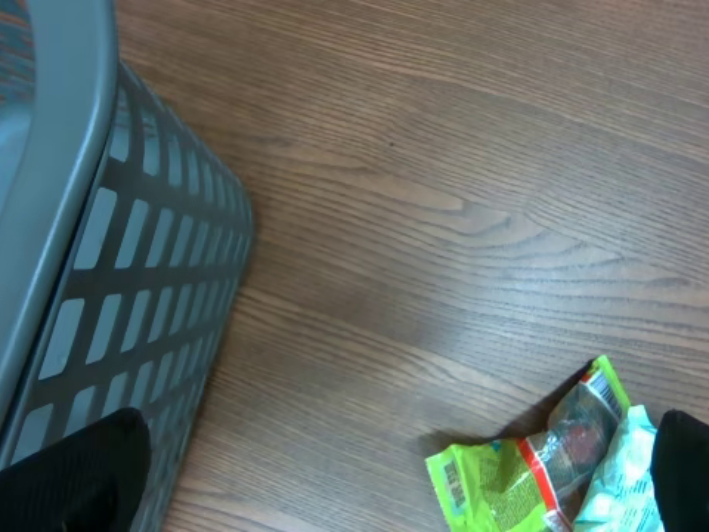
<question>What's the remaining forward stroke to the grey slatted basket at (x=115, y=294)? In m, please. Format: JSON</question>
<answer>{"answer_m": 0.082}</answer>
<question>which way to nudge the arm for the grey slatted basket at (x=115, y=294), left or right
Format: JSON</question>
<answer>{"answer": "left"}</answer>
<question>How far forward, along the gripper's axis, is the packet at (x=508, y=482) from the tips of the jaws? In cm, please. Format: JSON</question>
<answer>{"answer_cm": 16.3}</answer>
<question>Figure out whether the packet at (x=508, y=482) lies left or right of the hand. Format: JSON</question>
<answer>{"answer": "right"}</answer>
